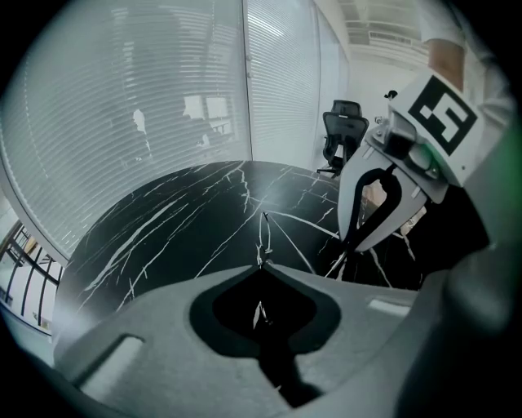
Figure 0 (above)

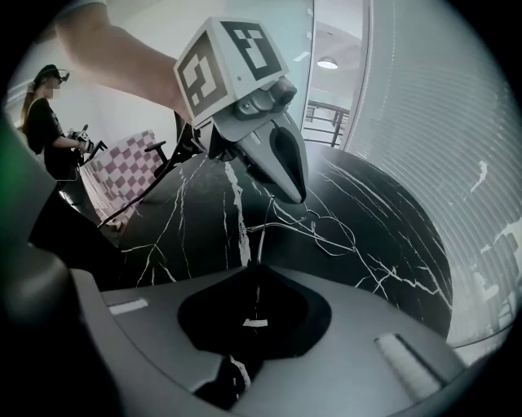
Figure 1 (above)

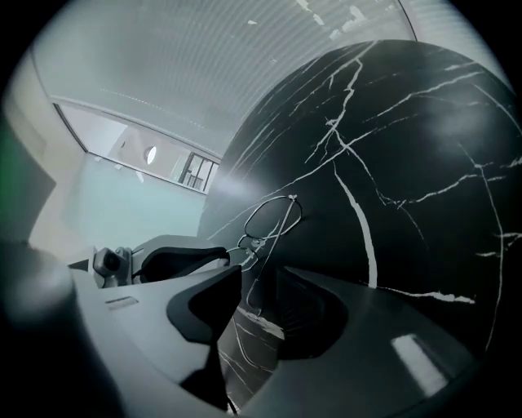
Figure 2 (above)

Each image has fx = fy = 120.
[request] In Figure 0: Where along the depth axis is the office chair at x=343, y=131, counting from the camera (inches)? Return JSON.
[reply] {"result_in": 39.4}
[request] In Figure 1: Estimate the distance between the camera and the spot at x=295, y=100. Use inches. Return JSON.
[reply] {"result_in": 47.9}
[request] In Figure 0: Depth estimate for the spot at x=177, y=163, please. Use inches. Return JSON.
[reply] {"result_in": 17.3}
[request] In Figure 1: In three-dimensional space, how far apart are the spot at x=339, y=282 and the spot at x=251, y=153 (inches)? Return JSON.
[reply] {"result_in": 7.0}
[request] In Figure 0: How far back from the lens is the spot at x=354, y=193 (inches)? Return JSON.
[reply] {"result_in": 4.5}
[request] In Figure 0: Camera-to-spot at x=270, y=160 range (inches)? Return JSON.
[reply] {"result_in": 32.7}
